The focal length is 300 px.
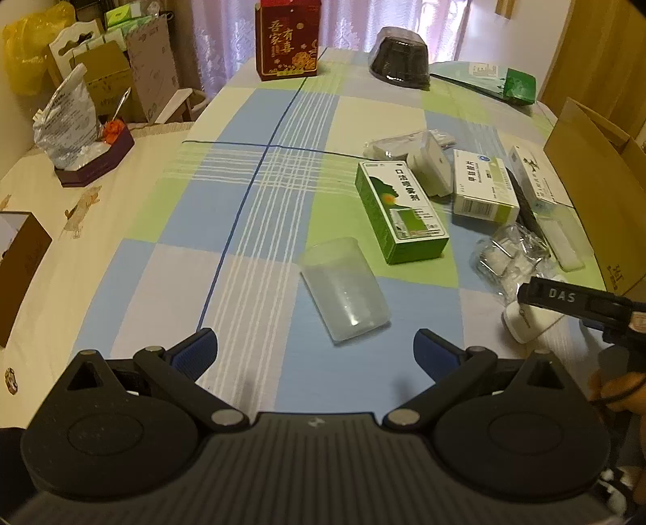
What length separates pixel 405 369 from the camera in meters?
0.21

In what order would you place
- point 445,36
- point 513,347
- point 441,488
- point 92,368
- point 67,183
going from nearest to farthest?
point 441,488, point 92,368, point 513,347, point 67,183, point 445,36

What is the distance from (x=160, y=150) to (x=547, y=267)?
0.94 meters

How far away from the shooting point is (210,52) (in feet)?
4.14

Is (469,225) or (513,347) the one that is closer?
(513,347)

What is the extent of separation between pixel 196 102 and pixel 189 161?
120.6cm

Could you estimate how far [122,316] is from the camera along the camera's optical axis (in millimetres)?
221

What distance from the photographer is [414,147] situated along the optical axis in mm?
302

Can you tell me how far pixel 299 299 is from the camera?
24.3 centimetres

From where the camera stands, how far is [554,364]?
0.225 ft

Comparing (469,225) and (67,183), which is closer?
(469,225)

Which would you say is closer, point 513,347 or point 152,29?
point 513,347

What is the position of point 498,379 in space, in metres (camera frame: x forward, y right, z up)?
(0.079, 0.058, -0.039)

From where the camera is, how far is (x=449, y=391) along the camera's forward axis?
69 mm

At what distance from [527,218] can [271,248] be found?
0.30 metres

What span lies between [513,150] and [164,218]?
1.619 ft

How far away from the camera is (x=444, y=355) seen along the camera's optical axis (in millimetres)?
105

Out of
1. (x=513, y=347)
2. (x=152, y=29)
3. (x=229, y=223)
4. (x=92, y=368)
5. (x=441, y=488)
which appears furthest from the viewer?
(x=152, y=29)

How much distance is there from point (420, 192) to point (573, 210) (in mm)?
305

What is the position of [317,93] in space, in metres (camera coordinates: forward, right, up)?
(0.449, 0.000, 0.274)

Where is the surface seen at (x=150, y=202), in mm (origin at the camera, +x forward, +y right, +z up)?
(298, -186, 63)

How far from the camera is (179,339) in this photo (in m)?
0.22

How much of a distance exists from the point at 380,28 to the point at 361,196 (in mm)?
1368
